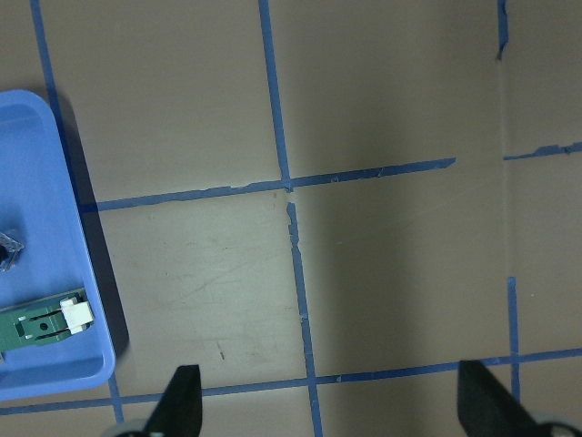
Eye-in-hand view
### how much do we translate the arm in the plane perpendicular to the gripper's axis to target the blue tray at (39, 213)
Left: 30.4 centimeters / up: 2.9 centimeters.

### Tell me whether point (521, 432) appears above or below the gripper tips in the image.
Below.

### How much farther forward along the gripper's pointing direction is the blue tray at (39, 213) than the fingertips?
32.1 centimeters.

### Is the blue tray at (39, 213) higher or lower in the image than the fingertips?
Higher.

